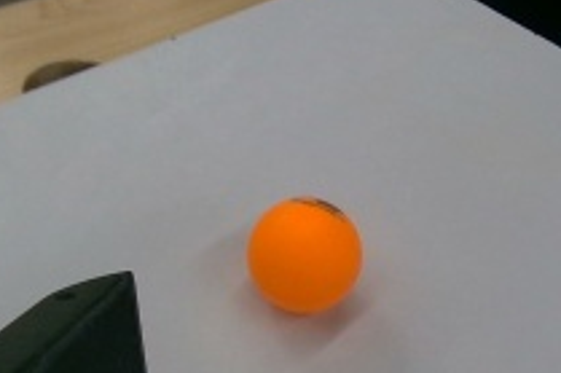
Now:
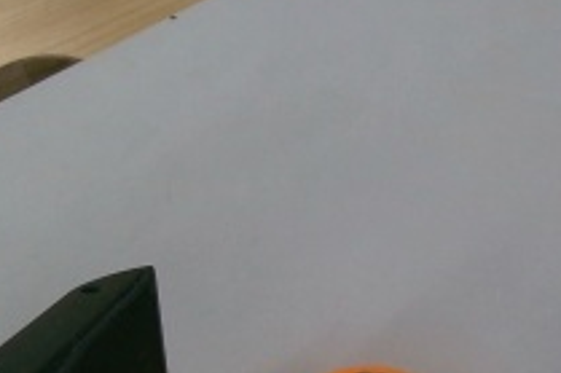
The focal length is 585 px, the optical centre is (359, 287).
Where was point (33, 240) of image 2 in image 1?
[91, 156]
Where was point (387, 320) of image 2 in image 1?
hidden
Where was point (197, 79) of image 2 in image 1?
[192, 75]
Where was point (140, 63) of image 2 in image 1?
[154, 63]
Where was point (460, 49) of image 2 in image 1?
[366, 69]
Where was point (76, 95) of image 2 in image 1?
[111, 78]
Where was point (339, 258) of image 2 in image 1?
[288, 177]
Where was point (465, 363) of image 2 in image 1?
[364, 232]
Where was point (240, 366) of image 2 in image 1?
[228, 226]
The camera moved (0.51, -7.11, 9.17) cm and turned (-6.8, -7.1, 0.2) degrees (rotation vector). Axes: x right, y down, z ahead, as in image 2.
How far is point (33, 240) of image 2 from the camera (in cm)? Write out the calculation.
Same point in image 1: (91, 156)
Lens distortion: small
Without the rotation = (91, 156) rotated by (6.8, 7.1, -0.2) degrees = (167, 90)
Disparity in y = 90 - 240 = -150 px
Pixels from centre = 90 - 287 = -197 px
Depth = (focal length × move down - pixels from centre × move ahead) / disparity = (585 × (-7.11) - (-197) × 9.17) / (-150) = (-4159.35 - (-1806.49)) / (-150) = -2352.86 / (-150) = 15.7 cm
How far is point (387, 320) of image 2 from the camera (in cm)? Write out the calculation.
Same point in image 1: hidden, so can't triangulate
Estimated depth ≈ 15.1 cm
